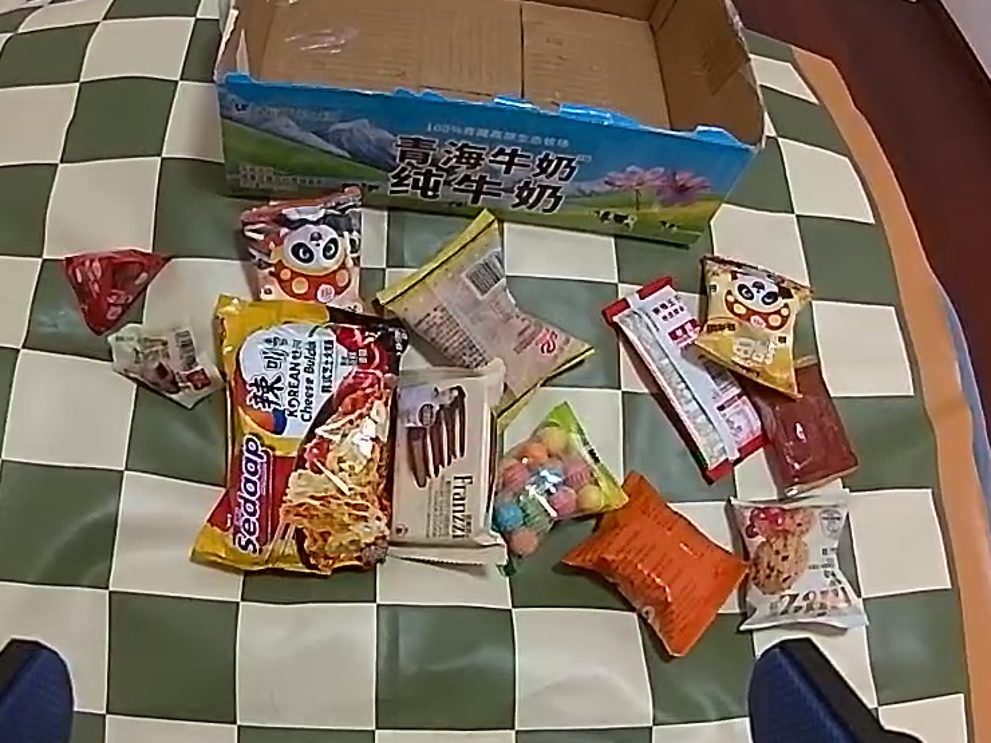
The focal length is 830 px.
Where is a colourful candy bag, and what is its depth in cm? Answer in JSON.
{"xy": [541, 486], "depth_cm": 44.8}
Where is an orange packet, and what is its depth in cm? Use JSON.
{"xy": [656, 561], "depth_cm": 43.5}
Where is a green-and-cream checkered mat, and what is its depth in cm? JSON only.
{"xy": [93, 700], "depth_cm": 39.0}
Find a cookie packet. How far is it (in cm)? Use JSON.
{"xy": [792, 561], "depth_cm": 44.0}
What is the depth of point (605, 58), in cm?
57.1
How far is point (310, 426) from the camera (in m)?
0.441
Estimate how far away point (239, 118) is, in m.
0.430
